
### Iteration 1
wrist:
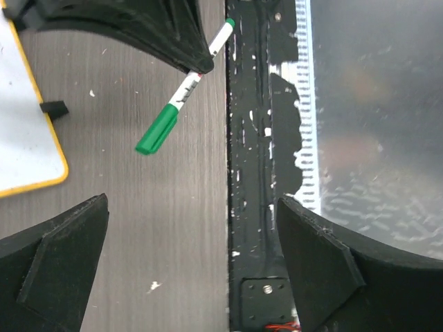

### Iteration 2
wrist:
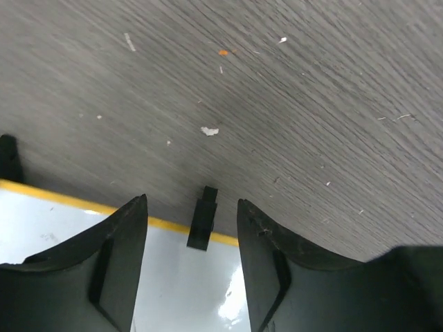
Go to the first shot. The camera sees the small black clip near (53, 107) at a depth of 37.1 centimetres.
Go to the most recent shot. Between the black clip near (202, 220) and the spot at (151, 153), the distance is 5.4 centimetres.
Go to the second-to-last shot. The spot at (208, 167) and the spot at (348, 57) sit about 27.4 centimetres from each other.
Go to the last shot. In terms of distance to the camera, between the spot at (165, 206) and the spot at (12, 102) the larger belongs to the spot at (165, 206).
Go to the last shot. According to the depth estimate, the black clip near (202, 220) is 18.3 centimetres from the camera.
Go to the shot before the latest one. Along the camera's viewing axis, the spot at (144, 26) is 18.6 centimetres out.
